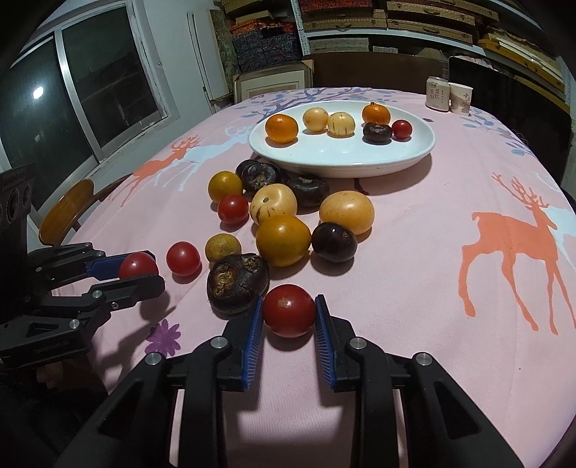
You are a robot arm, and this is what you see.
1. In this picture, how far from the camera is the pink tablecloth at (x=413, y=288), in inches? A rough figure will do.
The pink tablecloth at (x=413, y=288) sits 5 inches from the camera.
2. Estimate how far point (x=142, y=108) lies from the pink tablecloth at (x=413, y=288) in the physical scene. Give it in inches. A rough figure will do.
In the real scene, the pink tablecloth at (x=413, y=288) and point (x=142, y=108) are separated by 68 inches, point to point.
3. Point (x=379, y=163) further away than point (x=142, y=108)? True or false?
false
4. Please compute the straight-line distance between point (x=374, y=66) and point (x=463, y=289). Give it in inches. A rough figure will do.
Taking depth into account, point (x=374, y=66) and point (x=463, y=289) are 56 inches apart.
